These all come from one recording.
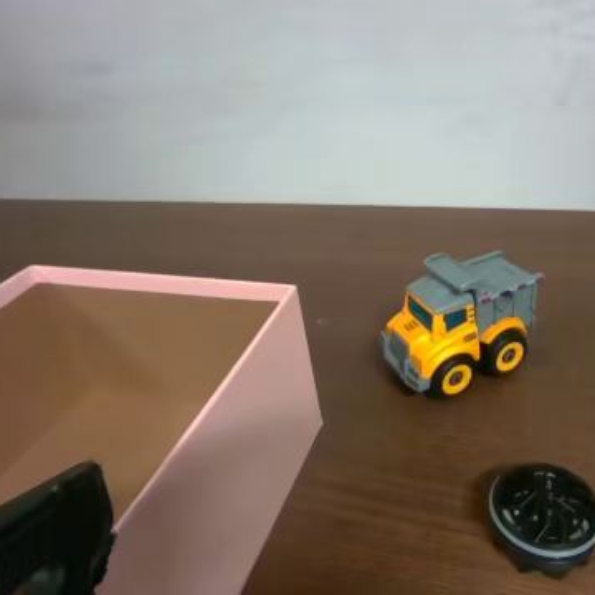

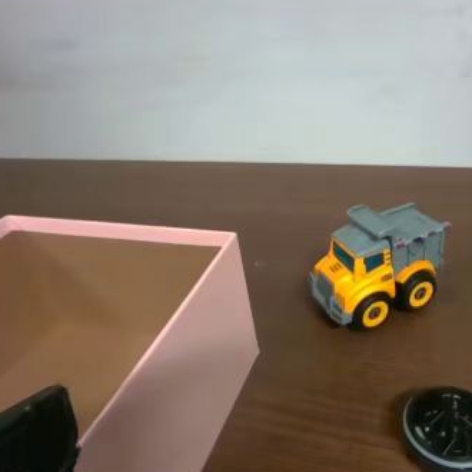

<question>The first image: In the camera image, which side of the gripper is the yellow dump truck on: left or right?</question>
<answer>Right.</answer>
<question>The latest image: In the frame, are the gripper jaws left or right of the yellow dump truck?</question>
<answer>Left.</answer>
